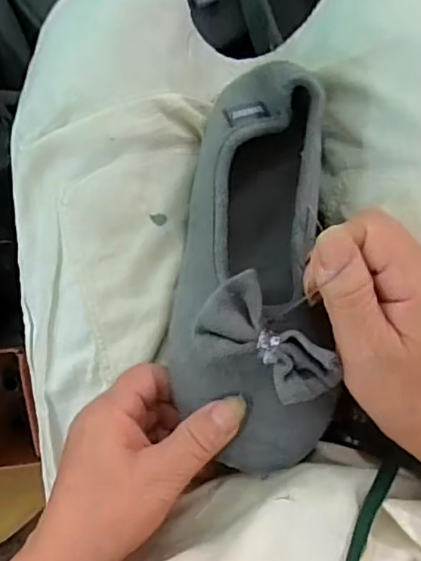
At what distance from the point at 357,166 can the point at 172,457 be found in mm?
212

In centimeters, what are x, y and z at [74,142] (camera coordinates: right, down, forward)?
(-8.1, -8.1, 35.7)

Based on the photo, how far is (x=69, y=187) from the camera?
0.363 meters

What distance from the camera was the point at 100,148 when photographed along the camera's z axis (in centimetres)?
35.7

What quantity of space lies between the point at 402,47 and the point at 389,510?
0.264 metres

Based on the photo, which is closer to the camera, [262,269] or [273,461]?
[273,461]

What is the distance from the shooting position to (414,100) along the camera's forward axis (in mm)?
360

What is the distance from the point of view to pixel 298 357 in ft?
0.949

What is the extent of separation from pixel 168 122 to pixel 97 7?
0.078 meters

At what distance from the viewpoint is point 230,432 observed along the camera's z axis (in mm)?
298

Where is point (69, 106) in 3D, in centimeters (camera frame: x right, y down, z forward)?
(-8.3, -10.1, 35.7)

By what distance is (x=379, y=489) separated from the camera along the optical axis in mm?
294

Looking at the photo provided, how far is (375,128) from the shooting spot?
362 millimetres

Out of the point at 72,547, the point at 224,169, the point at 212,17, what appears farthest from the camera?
the point at 212,17

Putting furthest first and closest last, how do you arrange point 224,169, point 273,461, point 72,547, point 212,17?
point 212,17
point 224,169
point 273,461
point 72,547

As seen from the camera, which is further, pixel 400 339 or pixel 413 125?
pixel 413 125

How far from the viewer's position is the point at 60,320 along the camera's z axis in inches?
14.90

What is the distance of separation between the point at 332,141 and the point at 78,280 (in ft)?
0.601

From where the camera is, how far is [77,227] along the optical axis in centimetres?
36.7

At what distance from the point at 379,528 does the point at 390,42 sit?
0.273 m

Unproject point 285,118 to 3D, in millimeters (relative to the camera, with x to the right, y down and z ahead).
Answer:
(43, -93, 353)

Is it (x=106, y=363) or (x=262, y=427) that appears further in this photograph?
(x=106, y=363)

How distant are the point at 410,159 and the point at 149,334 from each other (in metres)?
0.189
